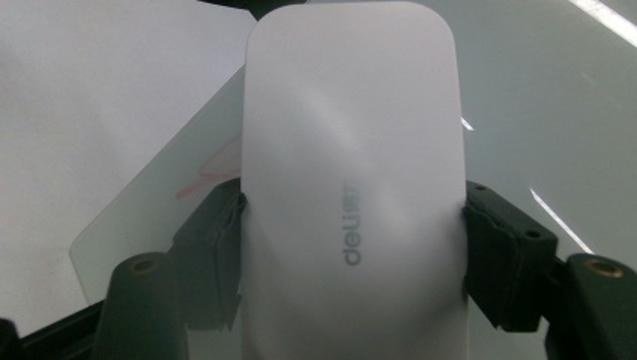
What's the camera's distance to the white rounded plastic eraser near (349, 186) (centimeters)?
Approximately 8.6 centimeters.
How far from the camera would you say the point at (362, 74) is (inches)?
Approximately 3.6 inches.
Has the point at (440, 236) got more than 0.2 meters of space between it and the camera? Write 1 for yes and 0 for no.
0
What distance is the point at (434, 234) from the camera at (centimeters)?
Approximately 8.5 centimeters.
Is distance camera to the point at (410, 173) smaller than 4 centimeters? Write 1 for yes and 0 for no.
0
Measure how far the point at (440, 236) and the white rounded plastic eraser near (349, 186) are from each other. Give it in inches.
Approximately 1.1 inches.
